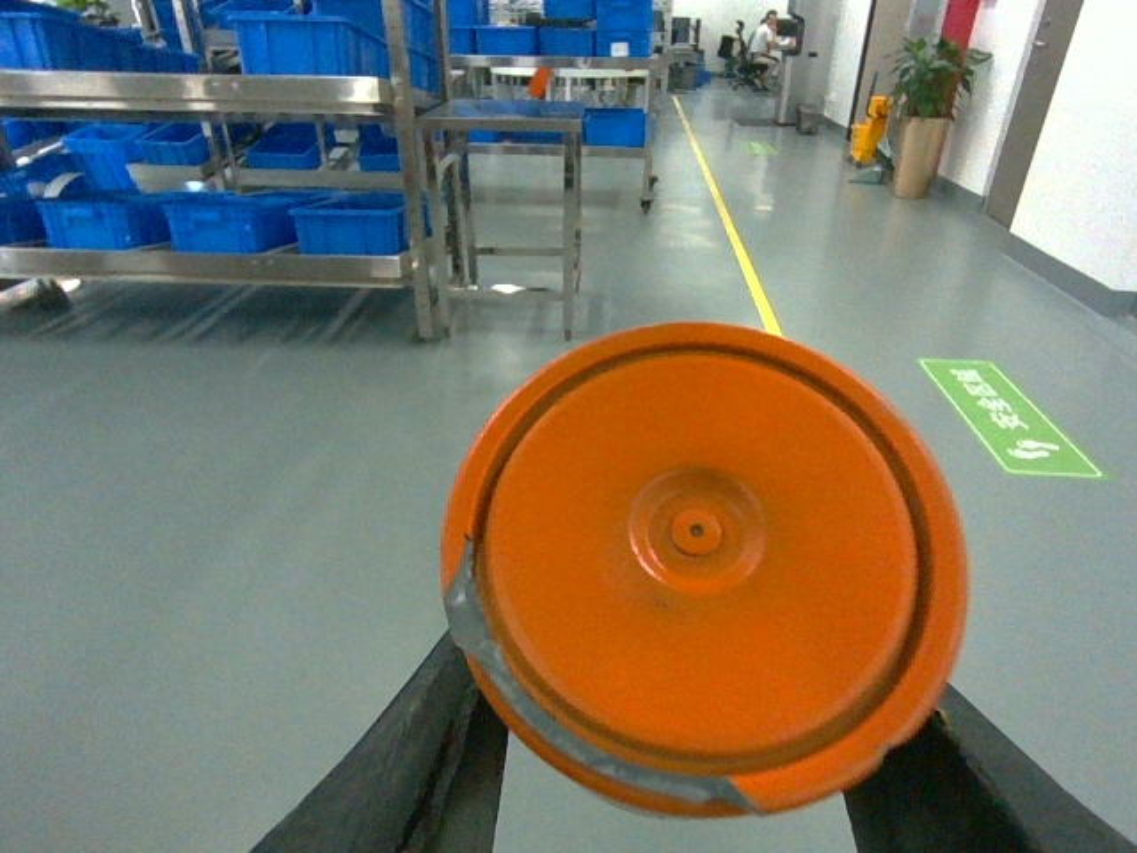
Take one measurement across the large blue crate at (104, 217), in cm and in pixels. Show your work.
Actual size ≈ 17.5 cm
Opposite edges: (104, 195), (105, 249)
Apparent size = √((105 − 104)² + (249 − 195)²) = 54 px
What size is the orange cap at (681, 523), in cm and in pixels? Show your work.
Actual size ≈ 4.7 cm
Opposite edges: (535, 377), (900, 742)
Apparent size = √((900 − 535)² + (742 − 377)²) = 516 px
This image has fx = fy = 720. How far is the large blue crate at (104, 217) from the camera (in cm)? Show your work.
Distance = focal length × actual size ÷ apparent size = 720 × 17.5 ÷ 54 = 233.3 cm
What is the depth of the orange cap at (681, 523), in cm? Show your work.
Distance = focal length × actual size ÷ apparent size = 720 × 4.7 ÷ 516 = 6.6 cm
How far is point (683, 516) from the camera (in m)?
0.069
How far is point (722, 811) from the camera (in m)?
0.064
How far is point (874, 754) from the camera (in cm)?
6.3
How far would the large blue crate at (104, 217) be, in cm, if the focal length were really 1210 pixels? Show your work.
Distance = focal length × actual size ÷ apparent size = 1210 × 17.5 ÷ 54 = 392.1 cm
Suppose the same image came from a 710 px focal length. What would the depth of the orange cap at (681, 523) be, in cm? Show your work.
Distance = focal length × actual size ÷ apparent size = 710 × 4.7 ÷ 516 = 6.5 cm
